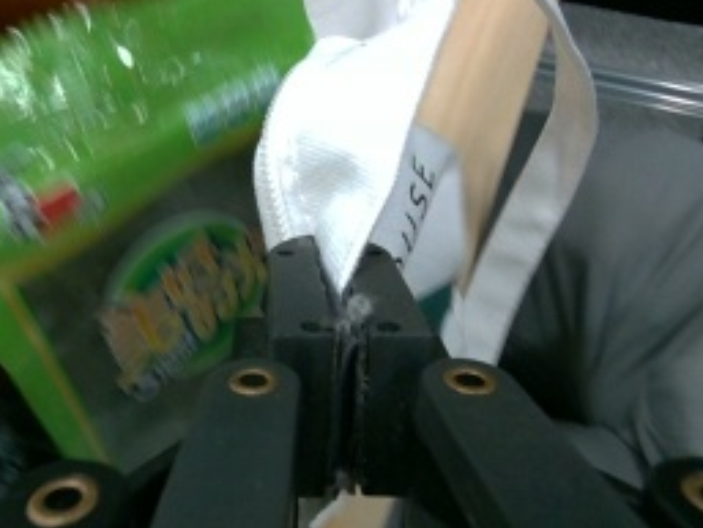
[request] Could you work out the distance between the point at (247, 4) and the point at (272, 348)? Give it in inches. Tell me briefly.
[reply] Straight line: 4.3 inches.
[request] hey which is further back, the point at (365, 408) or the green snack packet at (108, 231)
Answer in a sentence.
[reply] My answer is the green snack packet at (108, 231).
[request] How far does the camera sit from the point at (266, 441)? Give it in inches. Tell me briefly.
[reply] Somewhere near 2.4 inches.
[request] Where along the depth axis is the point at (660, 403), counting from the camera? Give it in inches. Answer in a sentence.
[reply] The point at (660, 403) sits about 12.7 inches away.
